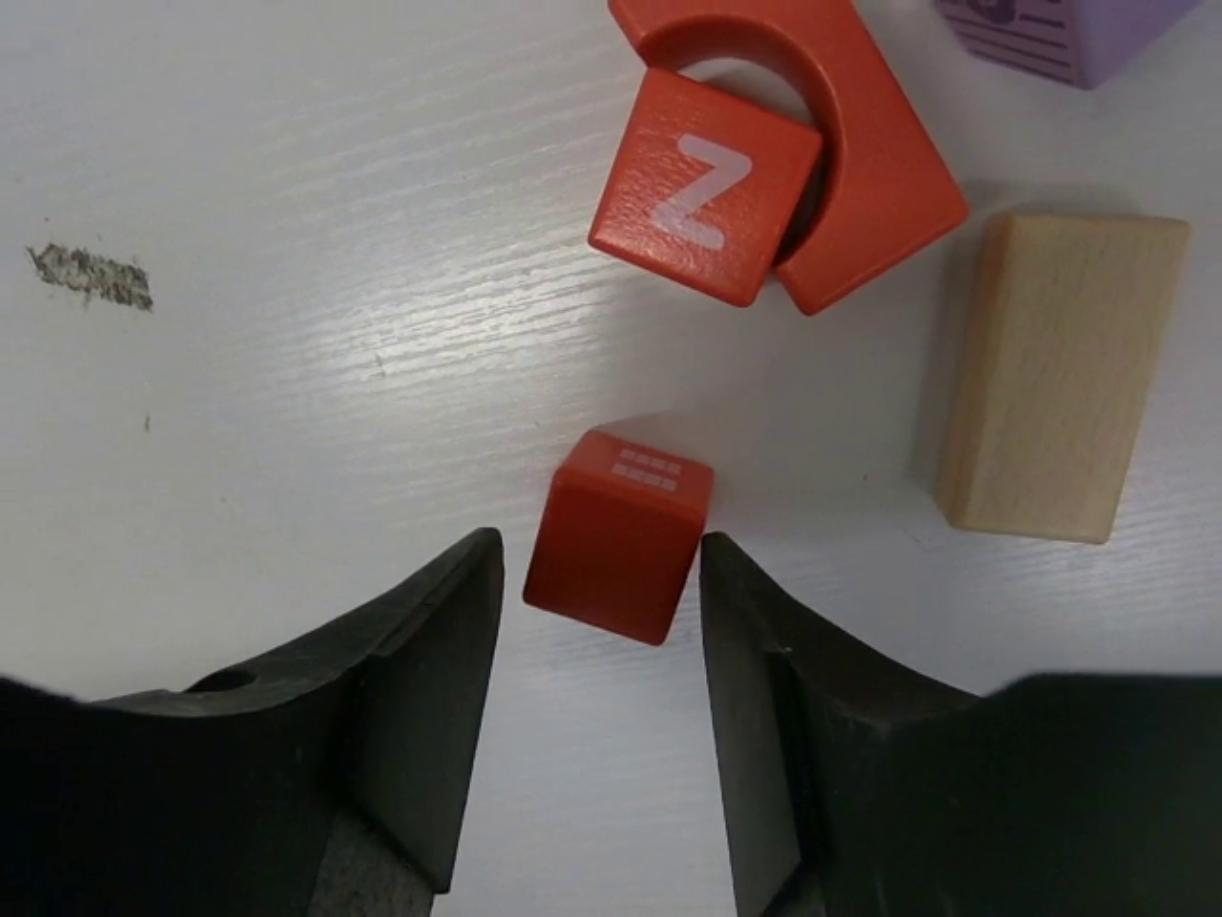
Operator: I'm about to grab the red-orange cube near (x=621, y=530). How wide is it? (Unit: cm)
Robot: 2.9 centimetres.
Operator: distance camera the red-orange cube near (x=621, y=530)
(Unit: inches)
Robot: 5.4 inches.
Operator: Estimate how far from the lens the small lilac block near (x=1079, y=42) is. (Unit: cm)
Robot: 9.9 centimetres.
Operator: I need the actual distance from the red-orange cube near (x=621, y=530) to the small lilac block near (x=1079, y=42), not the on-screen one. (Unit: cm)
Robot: 10.0 centimetres.
